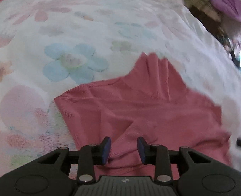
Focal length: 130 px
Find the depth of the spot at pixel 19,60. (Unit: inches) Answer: 9.1 in.
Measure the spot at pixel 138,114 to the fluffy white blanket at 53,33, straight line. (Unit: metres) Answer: 0.321 m.
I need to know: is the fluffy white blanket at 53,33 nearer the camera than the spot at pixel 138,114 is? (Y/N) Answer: N.
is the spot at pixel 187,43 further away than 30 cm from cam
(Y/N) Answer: Y.
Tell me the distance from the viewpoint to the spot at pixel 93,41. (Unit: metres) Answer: 0.338 m.
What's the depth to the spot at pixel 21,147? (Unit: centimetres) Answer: 14.3 cm.
